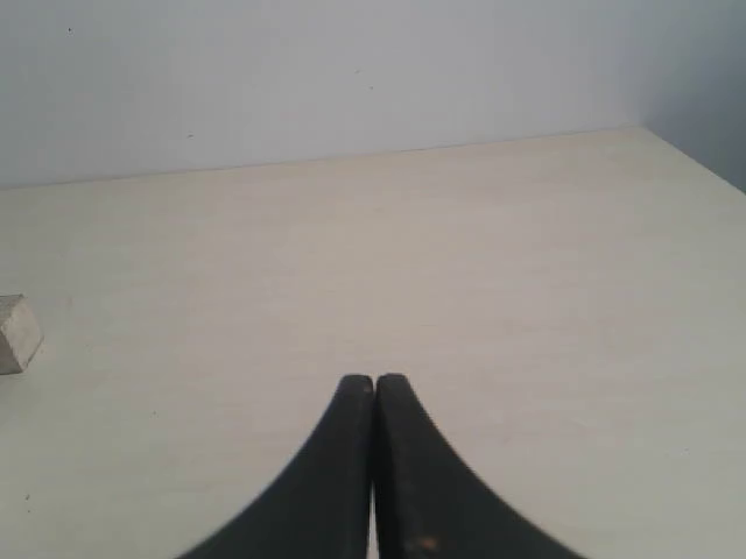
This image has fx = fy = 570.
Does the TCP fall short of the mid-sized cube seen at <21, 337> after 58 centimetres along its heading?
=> Nope
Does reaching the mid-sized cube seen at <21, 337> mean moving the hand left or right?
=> left
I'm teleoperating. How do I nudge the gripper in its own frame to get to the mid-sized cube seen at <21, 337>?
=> 23.5 centimetres to the left, 11.7 centimetres down, 25.3 centimetres forward
